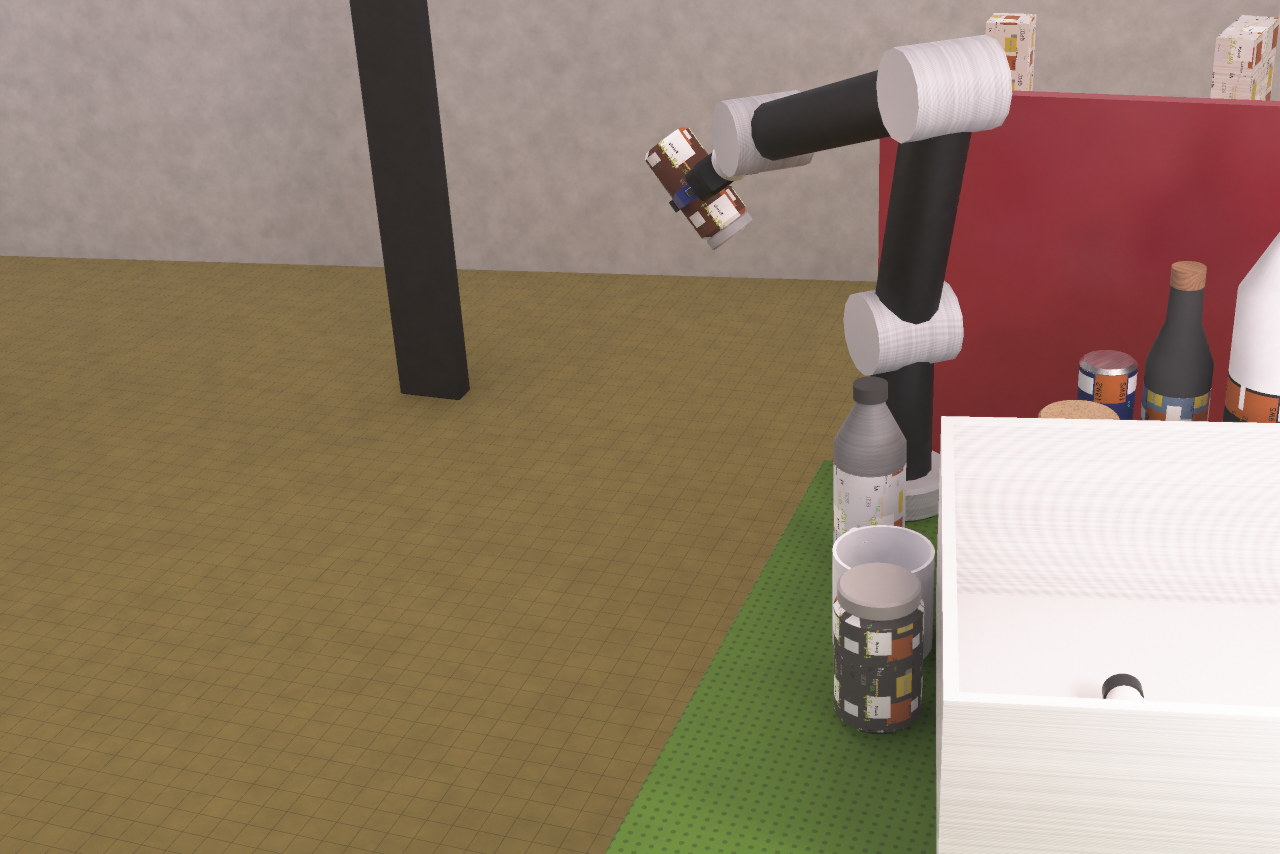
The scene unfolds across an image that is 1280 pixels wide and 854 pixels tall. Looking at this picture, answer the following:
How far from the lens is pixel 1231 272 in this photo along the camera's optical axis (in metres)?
1.748

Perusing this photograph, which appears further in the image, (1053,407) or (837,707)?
(1053,407)

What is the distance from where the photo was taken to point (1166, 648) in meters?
1.347

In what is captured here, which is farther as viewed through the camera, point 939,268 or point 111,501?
point 111,501

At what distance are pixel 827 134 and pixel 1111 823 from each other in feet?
2.328

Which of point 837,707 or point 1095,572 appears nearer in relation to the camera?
point 837,707

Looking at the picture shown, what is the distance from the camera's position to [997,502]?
1.392 m

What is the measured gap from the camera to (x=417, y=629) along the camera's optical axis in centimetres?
299.4

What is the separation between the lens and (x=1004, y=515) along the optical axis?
54.97 inches

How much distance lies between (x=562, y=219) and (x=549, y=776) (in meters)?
2.215

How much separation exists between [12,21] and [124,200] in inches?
22.38

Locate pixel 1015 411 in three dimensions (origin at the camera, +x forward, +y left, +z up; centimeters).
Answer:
(190.4, -43.4, 1.8)

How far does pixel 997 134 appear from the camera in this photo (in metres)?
1.771

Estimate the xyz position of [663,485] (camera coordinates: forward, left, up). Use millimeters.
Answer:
(3435, -49, -122)

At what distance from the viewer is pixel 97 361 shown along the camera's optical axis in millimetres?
4190

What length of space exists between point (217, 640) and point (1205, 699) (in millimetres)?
2105

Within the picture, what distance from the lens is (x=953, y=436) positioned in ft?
4.399

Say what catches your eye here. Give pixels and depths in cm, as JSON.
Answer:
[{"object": "bottle", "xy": [869, 462], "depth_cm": 140.7}]
